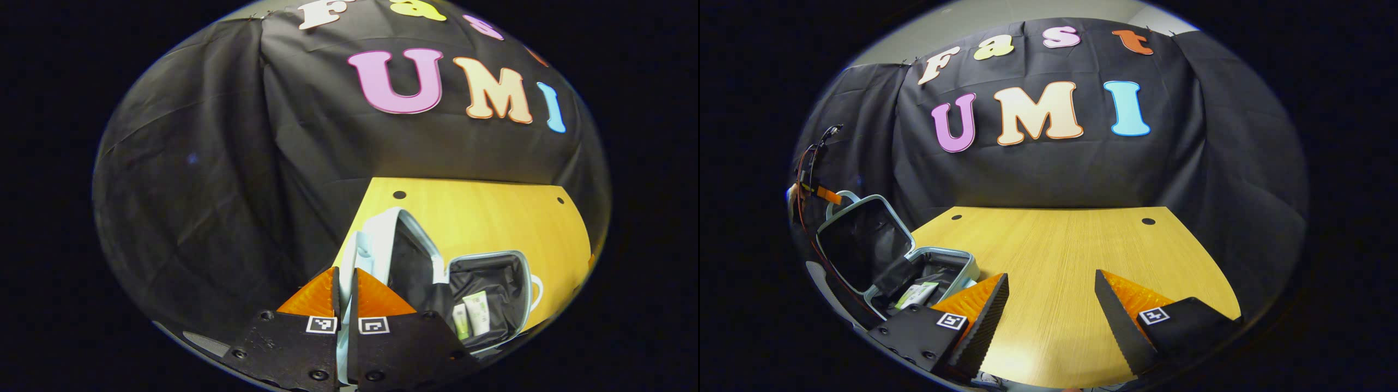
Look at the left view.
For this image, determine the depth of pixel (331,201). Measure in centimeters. roughly 90.2 centimeters
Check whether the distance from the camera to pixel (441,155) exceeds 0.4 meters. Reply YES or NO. YES
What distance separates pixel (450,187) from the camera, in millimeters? roughly 588 millimeters
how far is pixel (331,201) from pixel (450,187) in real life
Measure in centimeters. roughly 57.9 centimeters
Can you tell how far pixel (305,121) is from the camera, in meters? roughly 0.635 meters
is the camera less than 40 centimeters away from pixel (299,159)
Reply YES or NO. NO
